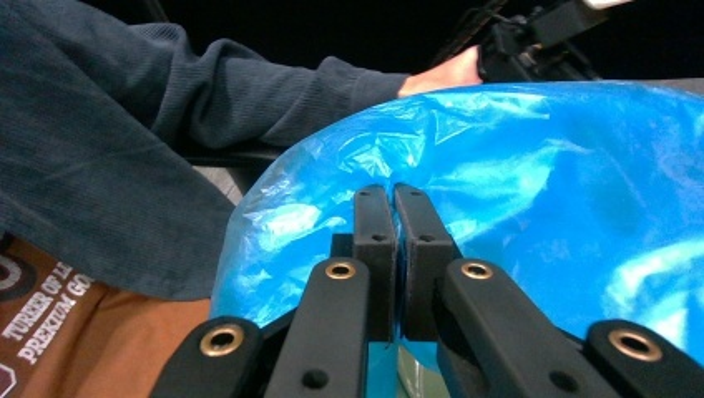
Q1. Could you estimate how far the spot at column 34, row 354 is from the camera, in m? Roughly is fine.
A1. From where the picture was taken, the spot at column 34, row 354 is about 0.31 metres away.

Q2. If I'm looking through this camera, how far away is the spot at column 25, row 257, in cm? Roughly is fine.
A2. In this image, the depth of the spot at column 25, row 257 is roughly 32 centimetres.

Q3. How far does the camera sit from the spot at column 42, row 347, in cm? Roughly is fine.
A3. Measured from the camera, the spot at column 42, row 347 is 31 centimetres away.

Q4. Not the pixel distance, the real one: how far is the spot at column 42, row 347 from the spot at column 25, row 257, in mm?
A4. The spot at column 42, row 347 and the spot at column 25, row 257 are 80 millimetres apart.

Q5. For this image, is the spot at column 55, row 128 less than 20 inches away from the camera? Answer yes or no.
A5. yes

